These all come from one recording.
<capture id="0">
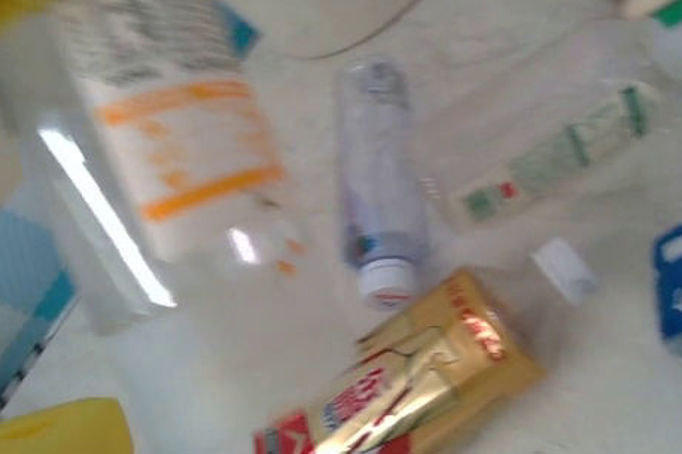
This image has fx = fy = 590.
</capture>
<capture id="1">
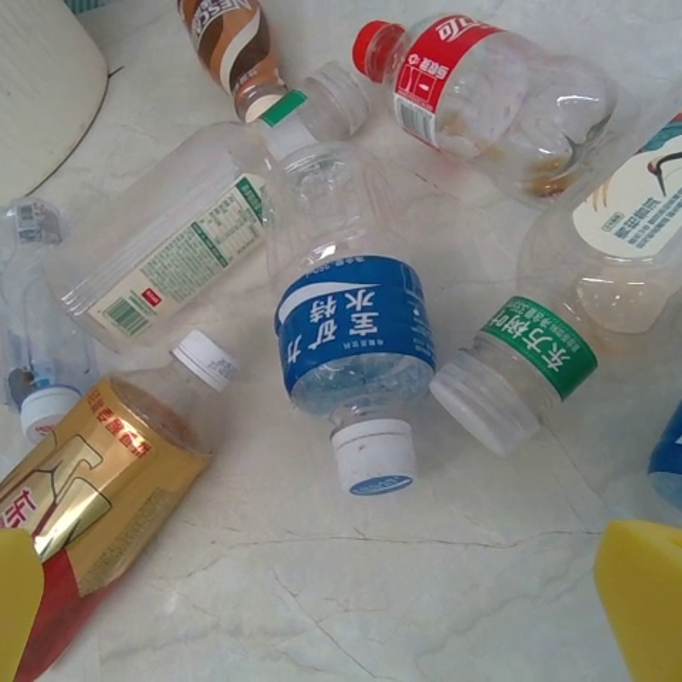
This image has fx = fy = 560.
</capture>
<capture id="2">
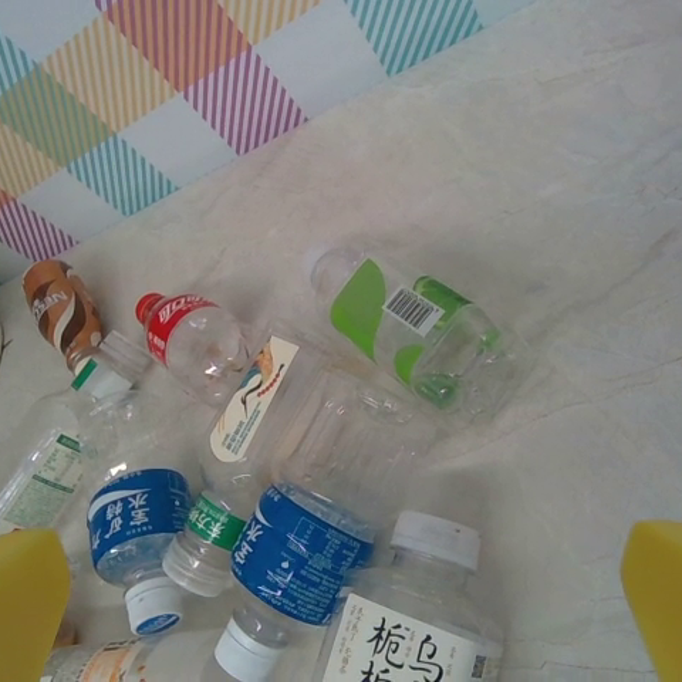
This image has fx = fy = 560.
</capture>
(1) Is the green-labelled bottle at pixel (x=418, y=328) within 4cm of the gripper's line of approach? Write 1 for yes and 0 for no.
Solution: 0
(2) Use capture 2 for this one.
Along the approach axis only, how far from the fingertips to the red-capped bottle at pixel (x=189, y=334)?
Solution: 27.7cm
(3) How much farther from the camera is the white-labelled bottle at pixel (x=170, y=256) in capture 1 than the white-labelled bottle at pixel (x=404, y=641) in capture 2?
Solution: 6.5cm
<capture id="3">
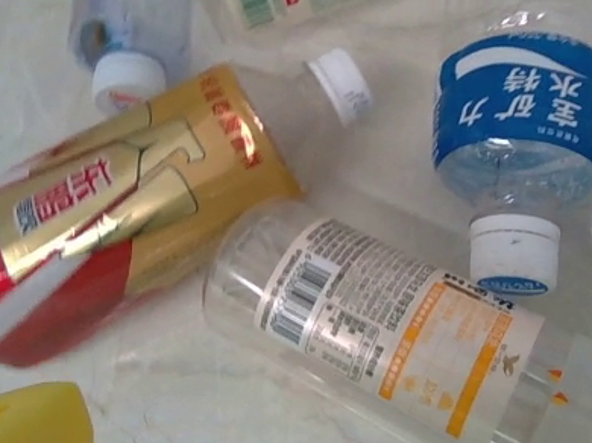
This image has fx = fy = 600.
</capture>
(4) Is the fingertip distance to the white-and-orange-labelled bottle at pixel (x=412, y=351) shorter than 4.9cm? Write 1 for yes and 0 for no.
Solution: 0
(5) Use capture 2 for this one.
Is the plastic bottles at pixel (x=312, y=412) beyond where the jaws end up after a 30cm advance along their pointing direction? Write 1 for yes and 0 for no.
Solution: 0
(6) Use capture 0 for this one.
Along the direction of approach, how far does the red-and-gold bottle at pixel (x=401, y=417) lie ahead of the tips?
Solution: 12.0cm
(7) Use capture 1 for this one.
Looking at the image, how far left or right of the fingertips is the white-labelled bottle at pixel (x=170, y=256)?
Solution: Left 7.4cm
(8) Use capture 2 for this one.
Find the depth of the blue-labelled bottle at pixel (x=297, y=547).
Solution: 26.3cm
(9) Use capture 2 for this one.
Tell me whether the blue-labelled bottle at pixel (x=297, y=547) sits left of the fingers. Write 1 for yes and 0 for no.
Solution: 1
